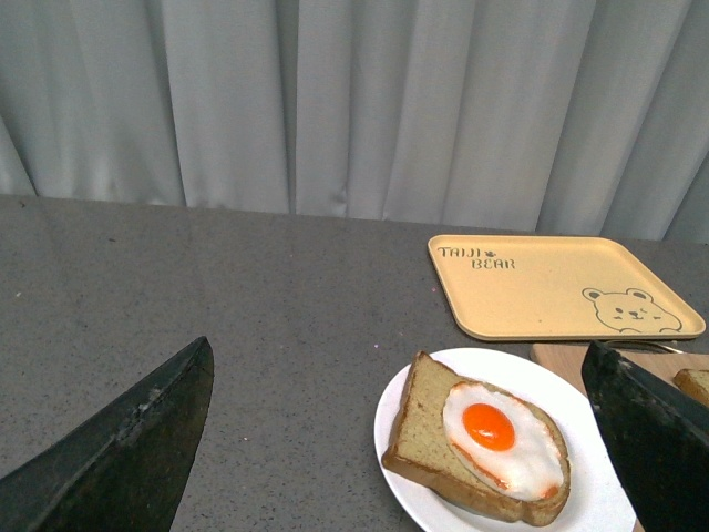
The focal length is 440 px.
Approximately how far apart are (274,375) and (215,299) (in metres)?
0.150

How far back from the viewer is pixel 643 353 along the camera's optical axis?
0.503 m

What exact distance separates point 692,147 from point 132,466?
824 millimetres

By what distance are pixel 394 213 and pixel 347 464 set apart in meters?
0.451

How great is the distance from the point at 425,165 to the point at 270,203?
257 mm

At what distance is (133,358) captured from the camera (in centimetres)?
44.5

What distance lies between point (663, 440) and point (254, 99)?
2.143ft

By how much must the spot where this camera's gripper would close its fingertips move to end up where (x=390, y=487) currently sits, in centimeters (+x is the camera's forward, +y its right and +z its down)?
(21.7, 1.6, 13.7)

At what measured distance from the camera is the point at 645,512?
3.16 inches

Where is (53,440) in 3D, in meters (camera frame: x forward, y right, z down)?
(0.361, -0.247, 0.139)

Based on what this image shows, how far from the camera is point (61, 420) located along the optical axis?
14.87 inches

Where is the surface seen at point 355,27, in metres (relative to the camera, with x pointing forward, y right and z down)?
(0.582, 0.001, -0.324)

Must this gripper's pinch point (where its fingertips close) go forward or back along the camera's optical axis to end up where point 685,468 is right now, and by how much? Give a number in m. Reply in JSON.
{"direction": "back", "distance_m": 0.031}

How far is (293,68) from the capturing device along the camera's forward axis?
61.4cm

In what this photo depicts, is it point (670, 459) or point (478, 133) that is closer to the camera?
point (670, 459)

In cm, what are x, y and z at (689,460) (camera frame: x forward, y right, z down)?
(7.0, 5.4, 3.0)

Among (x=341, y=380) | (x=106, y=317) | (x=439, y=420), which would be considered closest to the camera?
(x=439, y=420)

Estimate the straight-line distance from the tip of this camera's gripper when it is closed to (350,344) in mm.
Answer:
386

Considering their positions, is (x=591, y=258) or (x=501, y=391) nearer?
(x=501, y=391)

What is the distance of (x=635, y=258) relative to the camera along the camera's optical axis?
662 millimetres

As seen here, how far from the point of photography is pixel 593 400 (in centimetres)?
9.4

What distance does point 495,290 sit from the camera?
0.586 meters

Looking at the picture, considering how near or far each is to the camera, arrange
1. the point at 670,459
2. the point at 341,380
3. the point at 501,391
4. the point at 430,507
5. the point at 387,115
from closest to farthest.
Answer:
the point at 670,459, the point at 430,507, the point at 501,391, the point at 341,380, the point at 387,115

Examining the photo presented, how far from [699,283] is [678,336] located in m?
0.176

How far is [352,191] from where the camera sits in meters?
0.713

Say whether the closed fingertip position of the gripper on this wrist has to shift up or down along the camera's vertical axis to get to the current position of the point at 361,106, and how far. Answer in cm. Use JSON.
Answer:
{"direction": "up", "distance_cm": 25.7}

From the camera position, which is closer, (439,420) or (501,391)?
(439,420)
